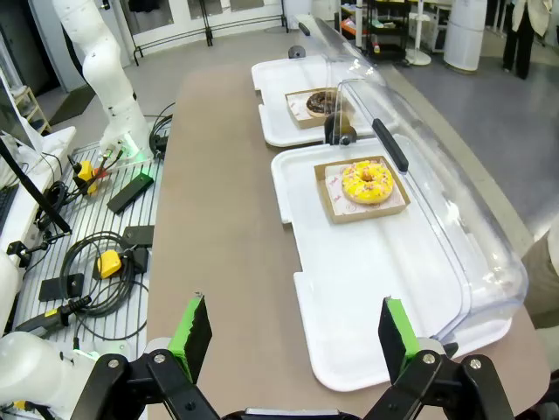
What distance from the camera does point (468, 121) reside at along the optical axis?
213.7 centimetres

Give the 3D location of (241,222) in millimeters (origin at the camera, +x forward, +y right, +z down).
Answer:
(560, -68, 10)

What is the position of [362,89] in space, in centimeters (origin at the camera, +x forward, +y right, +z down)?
(46.6, 13.2, -20.3)

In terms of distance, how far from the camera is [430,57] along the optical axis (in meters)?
2.850

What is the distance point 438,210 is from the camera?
0.309 m

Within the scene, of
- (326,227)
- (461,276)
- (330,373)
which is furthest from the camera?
(326,227)

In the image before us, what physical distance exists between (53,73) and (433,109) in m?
4.657

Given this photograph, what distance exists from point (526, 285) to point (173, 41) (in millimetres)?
4439

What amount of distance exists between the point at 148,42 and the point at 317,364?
14.538 feet

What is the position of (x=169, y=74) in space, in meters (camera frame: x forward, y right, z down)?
(2.981, -1.164, -1.502)

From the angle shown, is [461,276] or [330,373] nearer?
[461,276]

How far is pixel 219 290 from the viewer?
479 mm

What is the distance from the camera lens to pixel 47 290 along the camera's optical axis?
0.652 metres

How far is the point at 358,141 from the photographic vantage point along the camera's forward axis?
63.9 cm

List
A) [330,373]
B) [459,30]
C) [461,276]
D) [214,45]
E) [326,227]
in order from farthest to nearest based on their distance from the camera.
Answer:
[214,45] > [459,30] > [326,227] > [330,373] > [461,276]

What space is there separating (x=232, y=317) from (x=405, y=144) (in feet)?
1.107

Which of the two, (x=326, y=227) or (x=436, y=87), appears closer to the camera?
(x=326, y=227)

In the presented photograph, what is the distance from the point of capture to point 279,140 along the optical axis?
0.659 meters

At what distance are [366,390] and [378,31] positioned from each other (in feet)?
9.939

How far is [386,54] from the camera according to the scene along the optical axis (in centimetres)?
274.9

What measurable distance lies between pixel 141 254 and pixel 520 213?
1965 millimetres

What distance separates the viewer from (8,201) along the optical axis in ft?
2.721

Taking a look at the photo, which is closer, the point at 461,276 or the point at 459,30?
the point at 461,276
